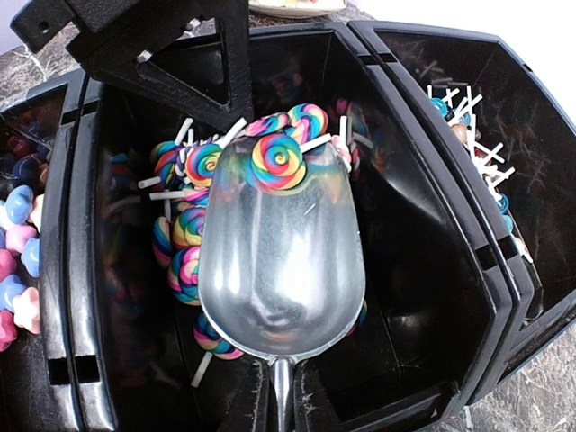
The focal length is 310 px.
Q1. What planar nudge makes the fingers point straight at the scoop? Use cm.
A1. right by 0.1 cm; up by 2.1 cm

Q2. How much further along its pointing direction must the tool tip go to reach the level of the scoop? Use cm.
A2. 2.5 cm

